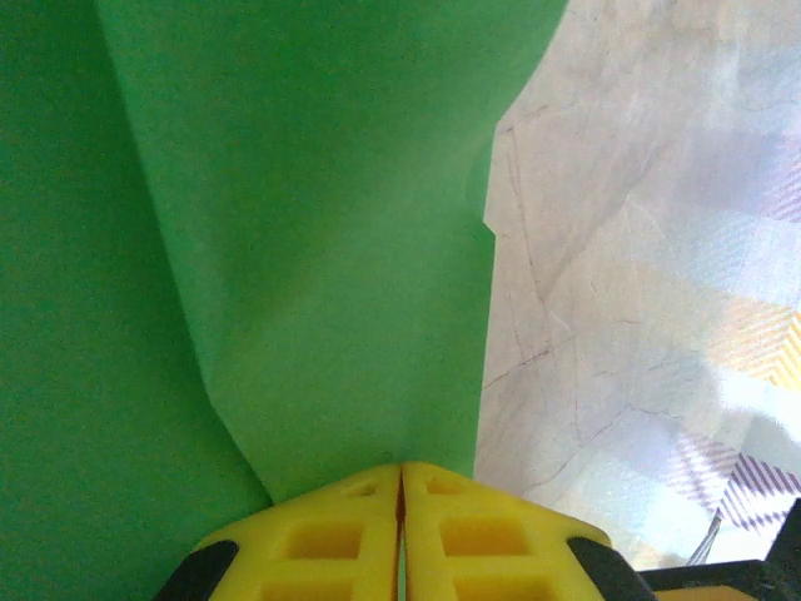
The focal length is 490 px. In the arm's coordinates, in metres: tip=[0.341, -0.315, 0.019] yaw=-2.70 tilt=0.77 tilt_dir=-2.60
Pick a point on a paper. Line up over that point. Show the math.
Paper: at (313, 249)
Going straight down, the gripper lands at: (394, 485)
Offset right in the image ≈ -0.015 m
Offset up in the image ≈ 0.049 m
Image right, in the arm's axes = (cos(yaw), sin(yaw)) = (cos(-2.70), sin(-2.70)) = (-0.904, -0.427)
Image up, in the arm's axes = (-sin(yaw), cos(yaw)) = (0.427, -0.904)
Move = offset right * image right + offset up * image up = -0.015 * (-0.904, -0.427) + 0.049 * (0.427, -0.904) = (0.034, -0.038) m
Goal = tip + move = (0.341, -0.315) + (0.034, -0.038) = (0.375, -0.353) m
Length of the move = sqrt(0.034^2 + (-0.038)^2) = 0.051 m
Lined up before moving (within 0.02 m)? 0.051 >= 0.02, so no
